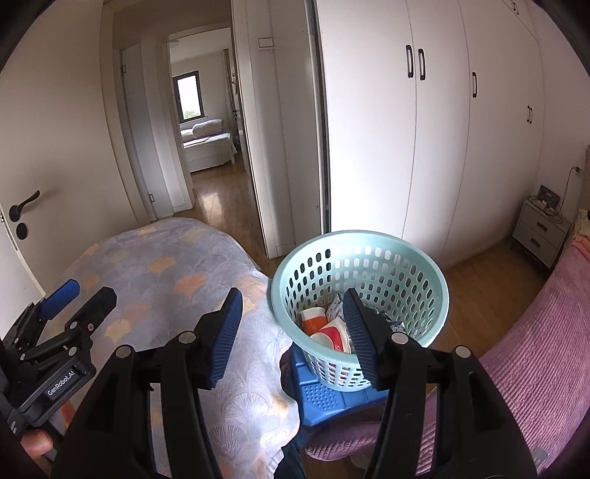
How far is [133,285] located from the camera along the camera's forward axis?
1.041 feet

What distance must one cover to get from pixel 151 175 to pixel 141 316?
236.5 cm

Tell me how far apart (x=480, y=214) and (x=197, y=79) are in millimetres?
5570

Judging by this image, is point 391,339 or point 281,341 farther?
point 281,341

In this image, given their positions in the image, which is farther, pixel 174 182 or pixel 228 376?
pixel 174 182

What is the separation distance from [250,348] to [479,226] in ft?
4.93

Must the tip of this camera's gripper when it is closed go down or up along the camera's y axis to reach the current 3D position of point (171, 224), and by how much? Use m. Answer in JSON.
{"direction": "up", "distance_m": 0.071}

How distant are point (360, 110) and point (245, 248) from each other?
1.31 m

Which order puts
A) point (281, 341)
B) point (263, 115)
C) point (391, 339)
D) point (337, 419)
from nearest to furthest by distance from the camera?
point (391, 339), point (281, 341), point (337, 419), point (263, 115)

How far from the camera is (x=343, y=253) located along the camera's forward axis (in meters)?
0.43

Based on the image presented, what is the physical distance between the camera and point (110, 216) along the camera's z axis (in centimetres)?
87.5

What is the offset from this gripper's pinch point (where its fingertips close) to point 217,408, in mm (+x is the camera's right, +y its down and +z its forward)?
(-75, 127, 37)

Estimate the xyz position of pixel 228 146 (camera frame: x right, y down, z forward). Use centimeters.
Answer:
(-110.0, -158.1, 350.8)

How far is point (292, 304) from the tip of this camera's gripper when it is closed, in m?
0.26

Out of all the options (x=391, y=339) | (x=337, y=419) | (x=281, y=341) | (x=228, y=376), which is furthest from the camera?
(x=337, y=419)

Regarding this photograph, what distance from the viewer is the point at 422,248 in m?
1.00

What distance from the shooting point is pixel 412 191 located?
31.16 inches

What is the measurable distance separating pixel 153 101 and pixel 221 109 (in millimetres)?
3189

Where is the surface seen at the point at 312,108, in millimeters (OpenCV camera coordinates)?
(56, -391, 599)

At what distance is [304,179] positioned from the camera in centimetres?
92.8

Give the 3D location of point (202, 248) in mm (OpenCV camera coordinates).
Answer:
(-163, 15, 382)

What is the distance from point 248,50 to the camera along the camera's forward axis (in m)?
0.81

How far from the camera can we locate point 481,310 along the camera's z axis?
91.5cm

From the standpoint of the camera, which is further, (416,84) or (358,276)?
(416,84)

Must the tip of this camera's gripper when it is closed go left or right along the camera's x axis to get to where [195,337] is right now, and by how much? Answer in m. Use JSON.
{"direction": "left", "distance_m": 0.037}

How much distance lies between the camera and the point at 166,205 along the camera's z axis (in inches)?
89.98

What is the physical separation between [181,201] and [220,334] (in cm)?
265.3
